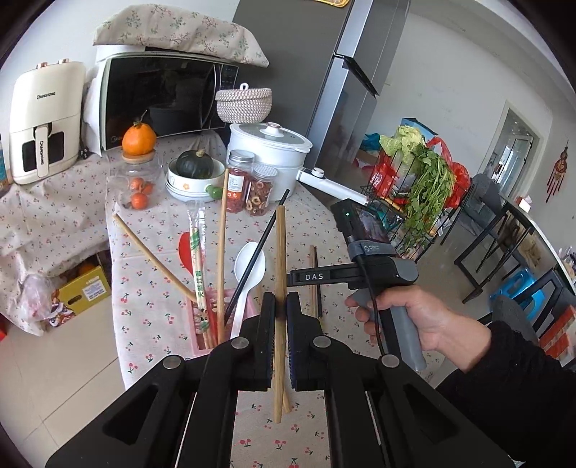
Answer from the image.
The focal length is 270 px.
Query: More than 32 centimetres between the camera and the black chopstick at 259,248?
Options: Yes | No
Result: No
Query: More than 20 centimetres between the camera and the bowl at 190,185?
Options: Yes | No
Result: Yes
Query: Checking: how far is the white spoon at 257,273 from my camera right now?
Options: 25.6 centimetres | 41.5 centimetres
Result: 25.6 centimetres
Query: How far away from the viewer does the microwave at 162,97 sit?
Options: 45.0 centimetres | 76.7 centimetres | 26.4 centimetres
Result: 45.0 centimetres
